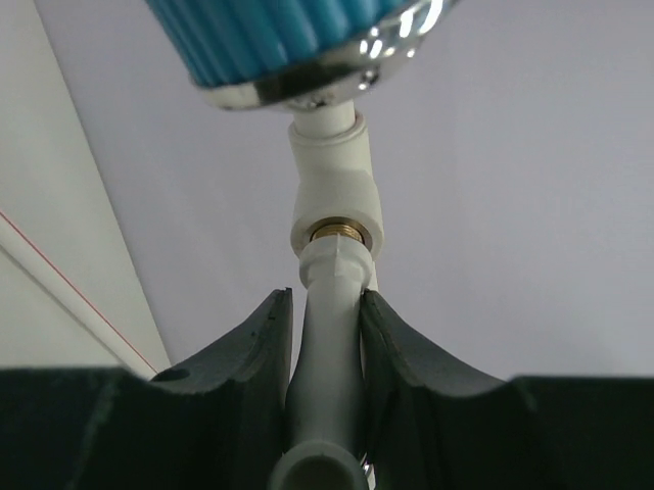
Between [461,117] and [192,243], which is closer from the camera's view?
[461,117]

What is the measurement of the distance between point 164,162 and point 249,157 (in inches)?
5.34

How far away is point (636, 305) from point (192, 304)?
0.778 metres

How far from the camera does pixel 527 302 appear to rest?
69.0 centimetres

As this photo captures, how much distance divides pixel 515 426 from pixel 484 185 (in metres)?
0.638

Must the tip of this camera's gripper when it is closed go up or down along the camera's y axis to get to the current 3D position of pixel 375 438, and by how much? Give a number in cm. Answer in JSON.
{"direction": "down", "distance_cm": 2.6}

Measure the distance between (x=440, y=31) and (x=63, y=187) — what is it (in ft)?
1.783

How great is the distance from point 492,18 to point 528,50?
68 millimetres

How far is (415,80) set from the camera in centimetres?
56.5

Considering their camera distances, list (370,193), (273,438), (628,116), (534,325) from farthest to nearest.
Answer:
1. (534,325)
2. (628,116)
3. (370,193)
4. (273,438)

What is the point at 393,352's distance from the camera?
3.36 inches

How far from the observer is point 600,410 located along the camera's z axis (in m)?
0.032

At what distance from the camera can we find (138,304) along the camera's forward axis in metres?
0.623

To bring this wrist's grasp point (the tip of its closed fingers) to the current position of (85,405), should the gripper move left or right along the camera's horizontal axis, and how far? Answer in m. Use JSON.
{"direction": "left", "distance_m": 0.018}

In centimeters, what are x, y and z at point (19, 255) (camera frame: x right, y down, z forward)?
(-33.4, 0.6, 42.8)

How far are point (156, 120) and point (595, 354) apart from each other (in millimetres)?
853

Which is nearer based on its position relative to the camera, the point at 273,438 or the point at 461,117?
the point at 273,438

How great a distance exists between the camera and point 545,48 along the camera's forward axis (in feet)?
1.790

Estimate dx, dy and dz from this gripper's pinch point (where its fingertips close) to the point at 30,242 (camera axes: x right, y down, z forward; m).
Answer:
(-0.334, -0.027, 0.294)

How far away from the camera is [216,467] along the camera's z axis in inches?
2.18

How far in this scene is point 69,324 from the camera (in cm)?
46.5

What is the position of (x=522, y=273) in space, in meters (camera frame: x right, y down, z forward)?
(0.329, 0.038, 0.670)

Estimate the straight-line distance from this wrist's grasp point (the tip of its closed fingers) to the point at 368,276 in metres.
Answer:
0.018

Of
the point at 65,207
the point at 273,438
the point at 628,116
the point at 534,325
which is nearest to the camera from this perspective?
the point at 273,438

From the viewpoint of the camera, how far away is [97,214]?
1.866ft

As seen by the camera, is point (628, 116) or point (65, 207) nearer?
point (65, 207)

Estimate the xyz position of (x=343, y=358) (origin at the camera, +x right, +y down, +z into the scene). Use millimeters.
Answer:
(5, 32, 117)
